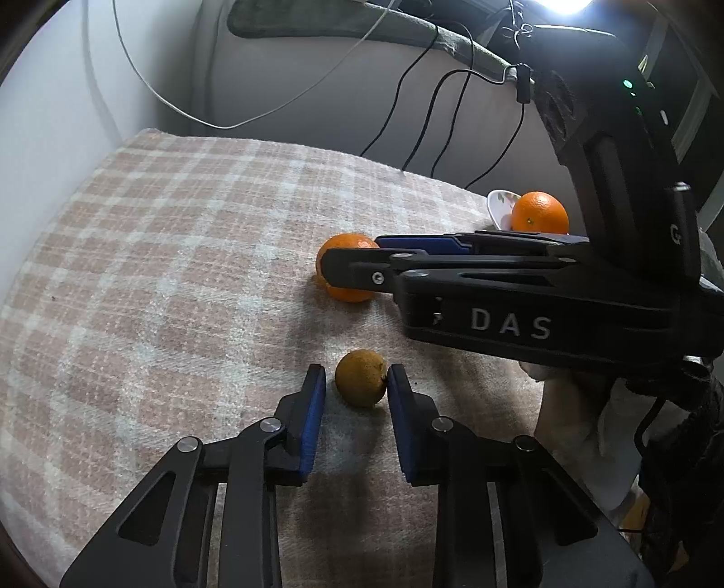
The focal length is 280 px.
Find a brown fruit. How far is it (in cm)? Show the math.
Position in the image: (360, 376)
Edge pixels: (360, 349), (360, 407)
Size in pixels = 407 - 349 = 58 px
True size ~ 2.6 cm
Distance = focal length * true size / size in pixels = 280 * 2.6 / 58 = 12.6 cm
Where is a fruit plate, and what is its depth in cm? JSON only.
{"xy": [501, 201], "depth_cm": 25.8}
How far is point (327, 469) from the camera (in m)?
0.10
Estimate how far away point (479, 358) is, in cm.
16.3
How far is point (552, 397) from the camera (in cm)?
9.5
